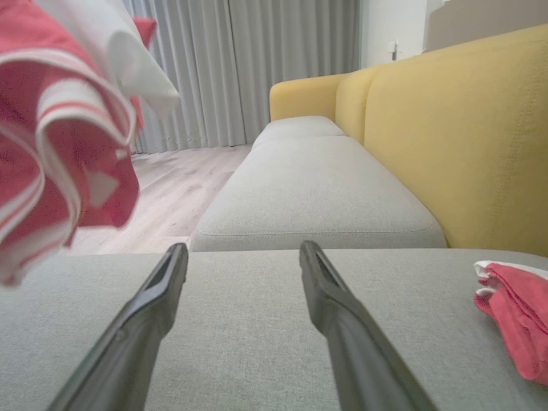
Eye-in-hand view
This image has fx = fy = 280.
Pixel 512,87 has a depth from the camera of 48.8 cm.
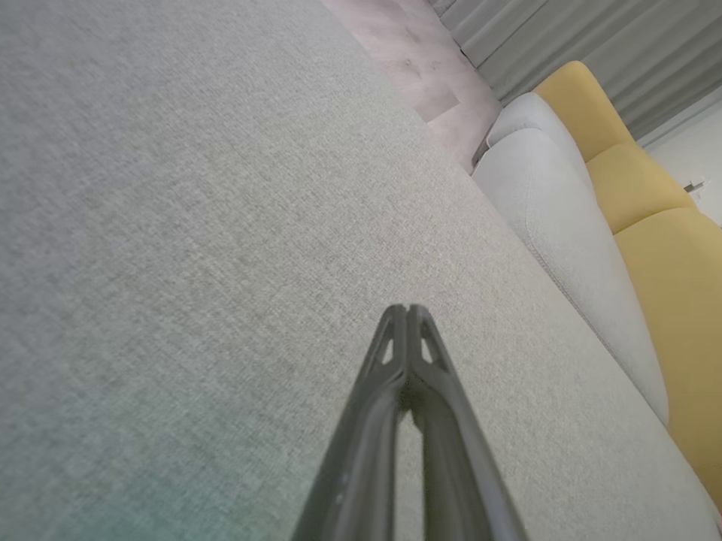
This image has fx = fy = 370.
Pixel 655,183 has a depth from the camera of 154.5 cm.
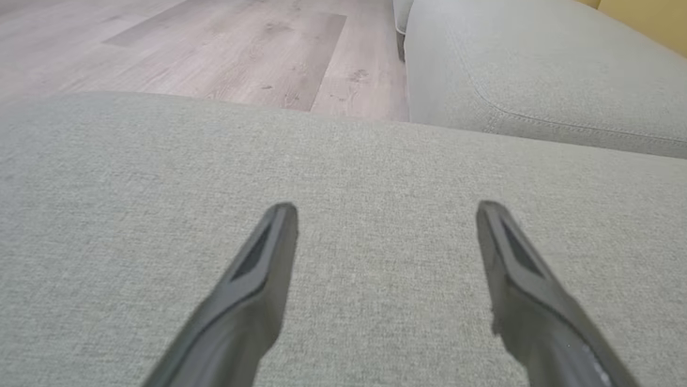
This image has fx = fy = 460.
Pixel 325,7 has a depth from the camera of 232.9 cm.
